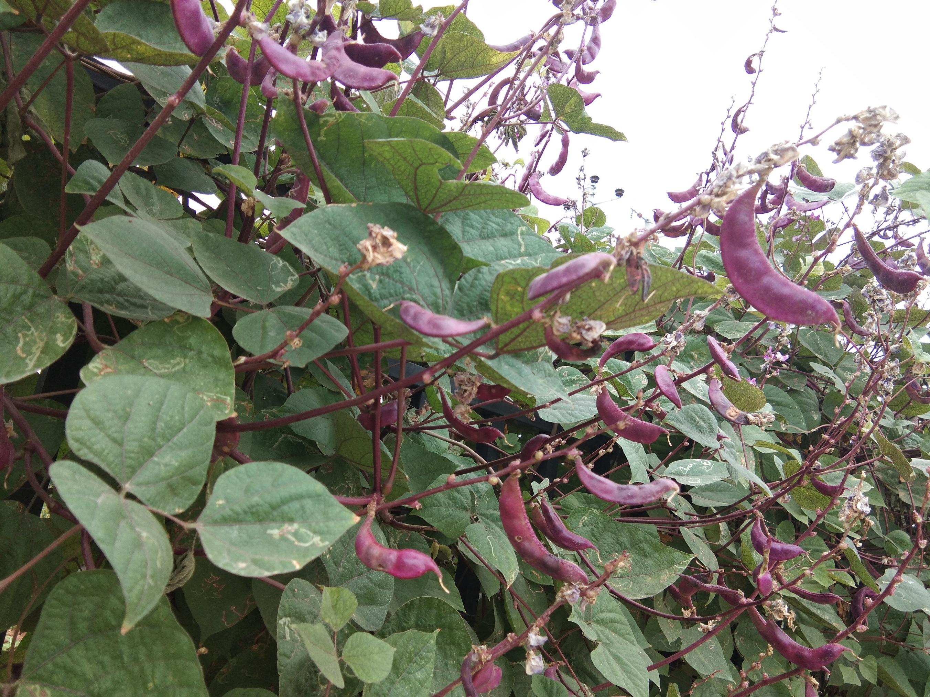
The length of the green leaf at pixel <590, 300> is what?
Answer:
Roughly 0.118 m.
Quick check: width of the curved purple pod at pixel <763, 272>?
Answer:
Roughly 0.022 m.
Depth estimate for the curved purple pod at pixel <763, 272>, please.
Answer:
Roughly 0.387 m.
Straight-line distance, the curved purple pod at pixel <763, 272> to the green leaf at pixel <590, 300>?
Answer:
Roughly 0.098 m.
